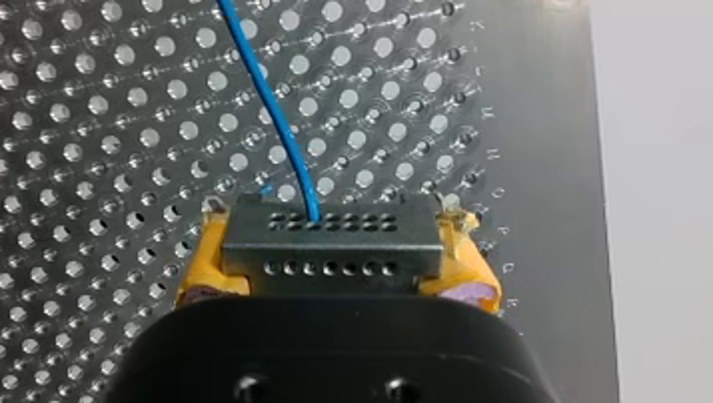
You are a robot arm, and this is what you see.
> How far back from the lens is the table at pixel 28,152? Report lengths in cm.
29.6
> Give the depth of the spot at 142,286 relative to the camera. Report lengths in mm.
318
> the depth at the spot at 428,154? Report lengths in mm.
295
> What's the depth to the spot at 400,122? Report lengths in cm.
29.1
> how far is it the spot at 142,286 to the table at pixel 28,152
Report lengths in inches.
3.5
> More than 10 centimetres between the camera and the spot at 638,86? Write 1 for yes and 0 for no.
1
